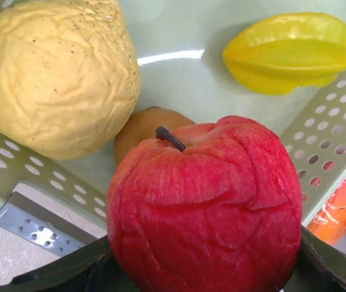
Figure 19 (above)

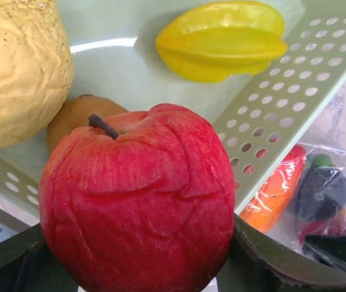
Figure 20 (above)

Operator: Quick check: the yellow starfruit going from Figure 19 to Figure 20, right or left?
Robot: left
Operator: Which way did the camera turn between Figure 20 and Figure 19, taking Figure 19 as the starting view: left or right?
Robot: right
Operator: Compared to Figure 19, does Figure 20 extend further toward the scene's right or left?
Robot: right
